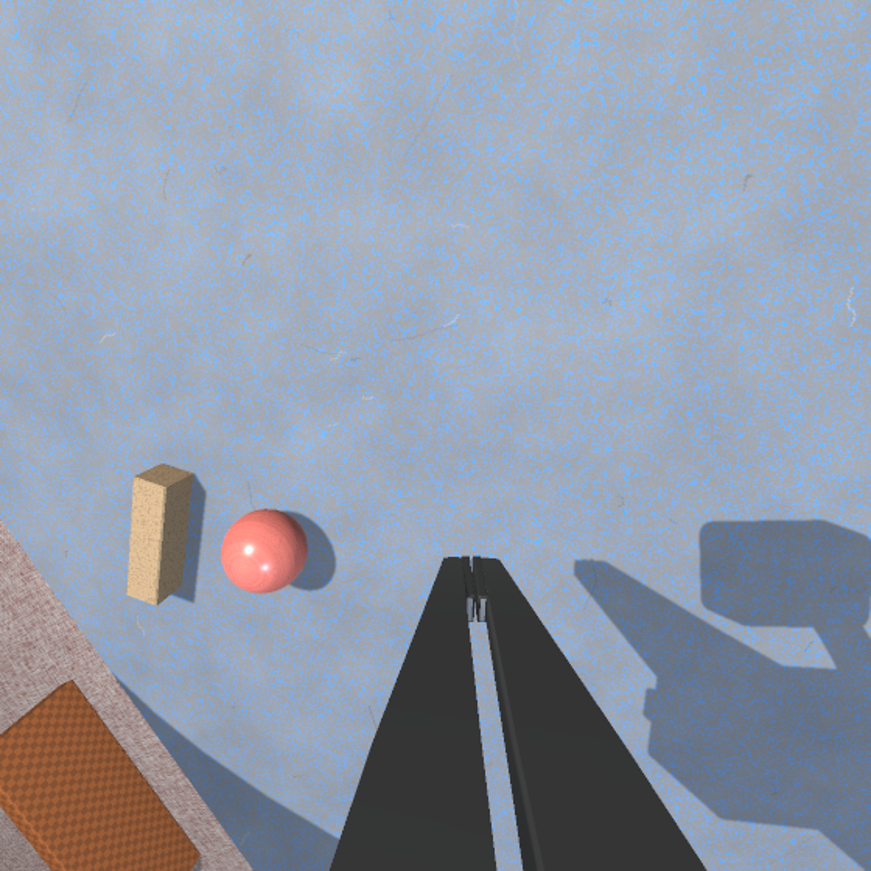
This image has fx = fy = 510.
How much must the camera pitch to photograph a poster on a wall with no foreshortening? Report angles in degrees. 71 degrees
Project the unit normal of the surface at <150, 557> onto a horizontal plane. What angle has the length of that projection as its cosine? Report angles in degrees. 89 degrees
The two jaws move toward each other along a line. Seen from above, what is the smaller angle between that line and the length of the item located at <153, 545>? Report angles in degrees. 77 degrees
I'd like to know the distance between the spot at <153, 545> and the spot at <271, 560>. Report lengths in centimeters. 7.5 cm
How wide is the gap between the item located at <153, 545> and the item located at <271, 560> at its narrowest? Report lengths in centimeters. 3.5 cm
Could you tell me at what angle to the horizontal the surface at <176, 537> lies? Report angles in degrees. 90 degrees
